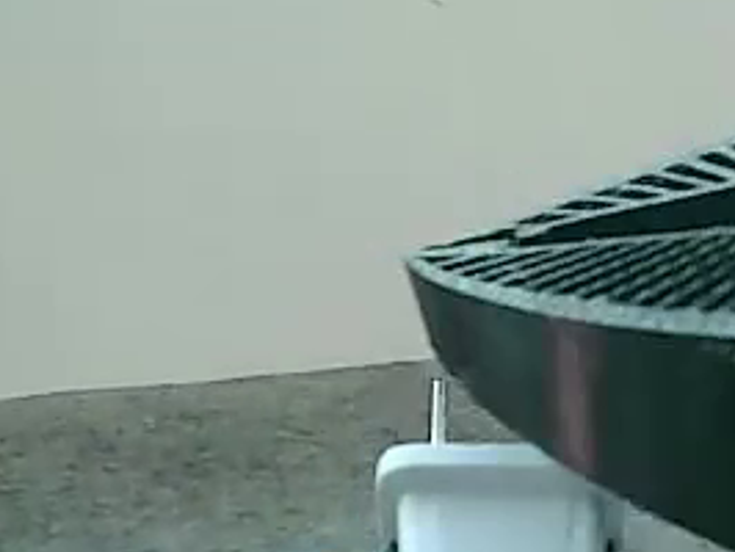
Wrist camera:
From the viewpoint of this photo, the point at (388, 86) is 46 centimeters away.
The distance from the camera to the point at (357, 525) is 41 centimeters.
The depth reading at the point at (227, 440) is 46 centimeters.
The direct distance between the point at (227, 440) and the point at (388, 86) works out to 14 centimeters.
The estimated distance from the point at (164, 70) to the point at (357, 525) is 16 centimeters.
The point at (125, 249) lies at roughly 44 centimeters from the camera.
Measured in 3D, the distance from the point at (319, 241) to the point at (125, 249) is 7 centimeters.
